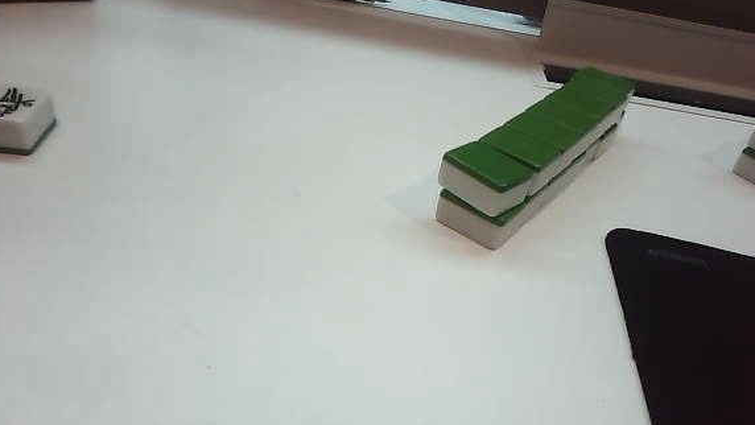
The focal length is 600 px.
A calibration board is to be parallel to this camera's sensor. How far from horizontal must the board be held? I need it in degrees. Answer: 56
